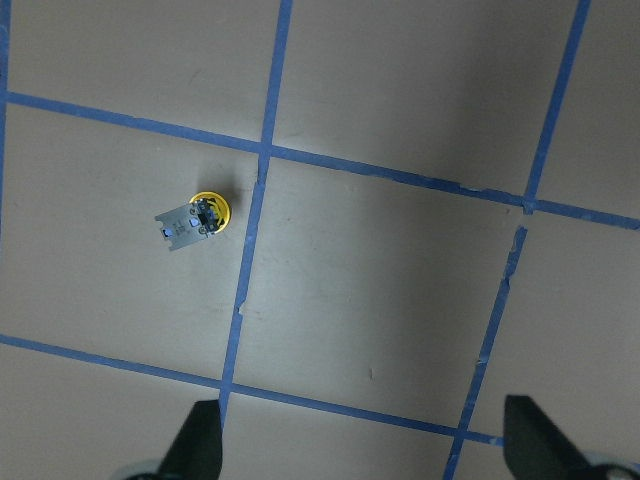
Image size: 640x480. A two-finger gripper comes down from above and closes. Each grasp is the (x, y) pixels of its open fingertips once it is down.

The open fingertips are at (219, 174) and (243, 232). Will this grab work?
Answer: No

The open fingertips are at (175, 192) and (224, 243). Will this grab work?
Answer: Yes

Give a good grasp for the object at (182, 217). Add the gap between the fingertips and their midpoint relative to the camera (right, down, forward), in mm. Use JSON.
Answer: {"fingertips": [[185, 190], [215, 246]], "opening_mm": 53, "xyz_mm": [-106, -18, 398]}

